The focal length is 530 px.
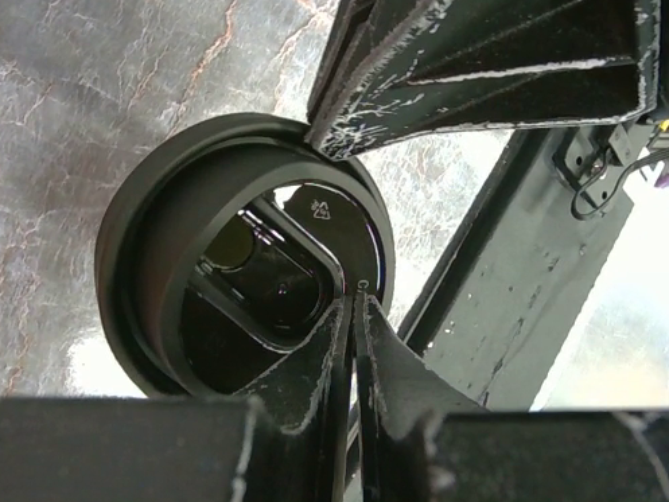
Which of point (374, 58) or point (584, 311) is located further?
point (584, 311)

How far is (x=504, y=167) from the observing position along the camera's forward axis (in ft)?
1.067

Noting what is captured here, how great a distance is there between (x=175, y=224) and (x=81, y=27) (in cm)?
12.1

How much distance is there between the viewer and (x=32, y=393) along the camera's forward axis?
0.212 meters

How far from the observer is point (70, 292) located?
212 mm

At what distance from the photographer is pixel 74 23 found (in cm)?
19.6

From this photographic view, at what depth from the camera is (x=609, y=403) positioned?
0.425 metres

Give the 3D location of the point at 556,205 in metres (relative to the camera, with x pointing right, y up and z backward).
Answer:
(0.149, 0.031, -0.347)

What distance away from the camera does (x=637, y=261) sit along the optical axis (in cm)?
41.1

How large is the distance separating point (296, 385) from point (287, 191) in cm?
6.2

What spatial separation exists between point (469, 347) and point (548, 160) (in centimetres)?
13.2

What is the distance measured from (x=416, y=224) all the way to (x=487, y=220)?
0.194 feet

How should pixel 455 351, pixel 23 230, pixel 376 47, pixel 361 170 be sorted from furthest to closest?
pixel 455 351
pixel 23 230
pixel 361 170
pixel 376 47

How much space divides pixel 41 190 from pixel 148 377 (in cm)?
10.6

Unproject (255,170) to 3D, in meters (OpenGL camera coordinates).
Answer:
(-0.019, 0.019, -0.127)

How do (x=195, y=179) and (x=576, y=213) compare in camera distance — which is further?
(x=576, y=213)

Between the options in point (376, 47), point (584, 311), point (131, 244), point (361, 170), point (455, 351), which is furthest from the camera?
point (584, 311)

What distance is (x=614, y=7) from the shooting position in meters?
0.091

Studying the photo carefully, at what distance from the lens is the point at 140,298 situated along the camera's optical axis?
12.7cm

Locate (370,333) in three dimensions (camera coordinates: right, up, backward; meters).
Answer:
(0.008, -0.018, -0.115)

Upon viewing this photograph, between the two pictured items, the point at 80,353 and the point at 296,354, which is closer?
the point at 296,354

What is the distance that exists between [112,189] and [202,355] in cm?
10.8

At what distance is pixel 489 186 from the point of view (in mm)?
321
